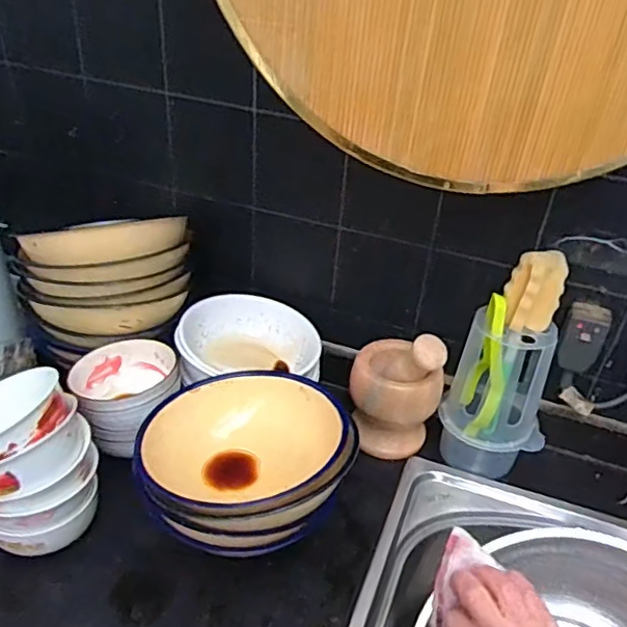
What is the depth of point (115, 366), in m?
0.631
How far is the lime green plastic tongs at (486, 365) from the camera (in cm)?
65.5
